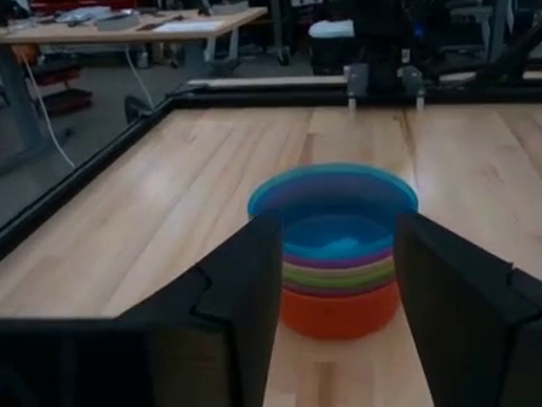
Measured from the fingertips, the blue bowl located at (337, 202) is eleven inches away.
